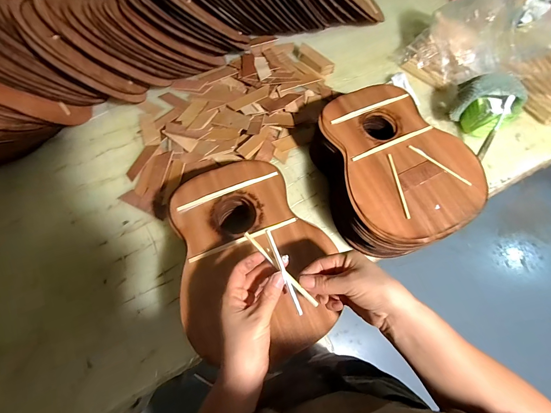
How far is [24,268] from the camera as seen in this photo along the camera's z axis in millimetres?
522

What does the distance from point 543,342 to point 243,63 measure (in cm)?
168.6

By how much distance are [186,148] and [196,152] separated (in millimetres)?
24

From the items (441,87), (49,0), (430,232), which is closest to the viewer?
(430,232)

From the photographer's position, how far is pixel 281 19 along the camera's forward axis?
685 mm

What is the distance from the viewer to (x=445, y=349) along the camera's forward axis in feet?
1.01

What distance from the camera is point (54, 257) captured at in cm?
53.4

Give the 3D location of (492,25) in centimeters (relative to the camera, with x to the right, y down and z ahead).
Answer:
(46.2, -38.6, 58.6)

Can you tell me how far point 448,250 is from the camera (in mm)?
1387

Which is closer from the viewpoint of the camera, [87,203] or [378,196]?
[378,196]

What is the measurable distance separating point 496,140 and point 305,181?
0.46 metres

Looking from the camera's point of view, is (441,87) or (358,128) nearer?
(358,128)

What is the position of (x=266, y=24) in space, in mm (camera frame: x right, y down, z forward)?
(-22, -456, 693)

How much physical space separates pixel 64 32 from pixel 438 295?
1676mm

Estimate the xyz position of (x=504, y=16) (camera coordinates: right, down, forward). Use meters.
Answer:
(0.483, -0.401, 0.580)

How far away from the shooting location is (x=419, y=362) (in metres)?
0.32

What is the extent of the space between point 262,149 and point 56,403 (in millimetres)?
555

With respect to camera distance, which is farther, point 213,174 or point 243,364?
point 213,174

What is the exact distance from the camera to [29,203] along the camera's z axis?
22.35 inches

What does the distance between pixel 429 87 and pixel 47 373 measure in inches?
38.42

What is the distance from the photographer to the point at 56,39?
0.51m

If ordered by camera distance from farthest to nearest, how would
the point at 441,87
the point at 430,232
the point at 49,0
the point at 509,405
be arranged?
the point at 441,87
the point at 49,0
the point at 430,232
the point at 509,405

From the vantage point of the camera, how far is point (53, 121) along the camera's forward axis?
0.56 m
